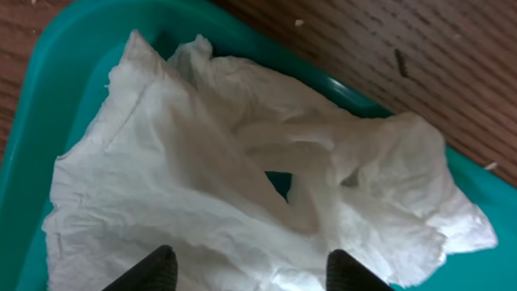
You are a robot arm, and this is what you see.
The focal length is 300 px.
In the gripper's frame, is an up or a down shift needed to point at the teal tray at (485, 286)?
down
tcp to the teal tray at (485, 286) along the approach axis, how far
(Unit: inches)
1.3 in
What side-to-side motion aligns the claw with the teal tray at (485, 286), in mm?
117 mm to the right
